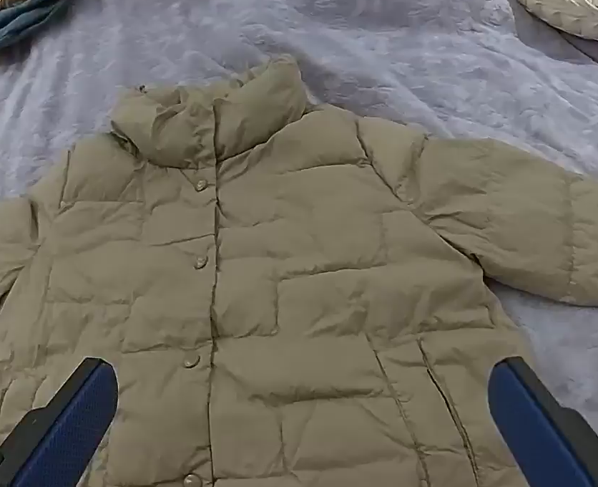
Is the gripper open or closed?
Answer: The gripper is open.
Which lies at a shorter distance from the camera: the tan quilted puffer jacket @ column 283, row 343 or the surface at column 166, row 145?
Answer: The tan quilted puffer jacket @ column 283, row 343
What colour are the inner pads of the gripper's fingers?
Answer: Dark blue
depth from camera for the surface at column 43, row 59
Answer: 0.616 metres
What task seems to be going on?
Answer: Handling or folding a jacket
